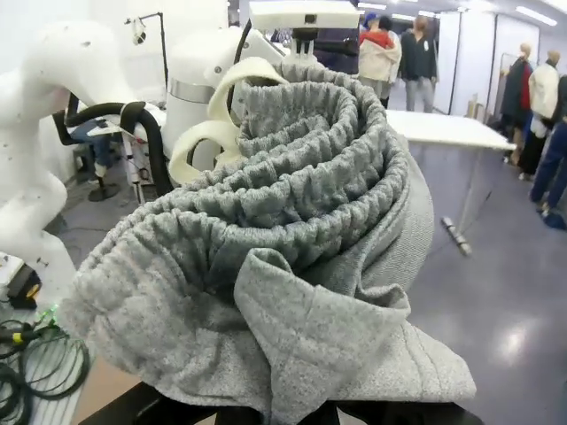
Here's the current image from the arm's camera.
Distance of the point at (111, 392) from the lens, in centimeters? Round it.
Estimated at 46 centimeters.
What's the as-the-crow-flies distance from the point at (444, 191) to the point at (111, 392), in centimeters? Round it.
Roughly 310 centimeters.
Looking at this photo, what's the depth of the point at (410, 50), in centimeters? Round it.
About 349 centimeters.
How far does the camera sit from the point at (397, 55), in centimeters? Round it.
Approximately 346 centimeters.
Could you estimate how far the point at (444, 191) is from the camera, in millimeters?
The depth is 2855 millimeters.
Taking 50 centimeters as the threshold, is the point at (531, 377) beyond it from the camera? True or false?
true
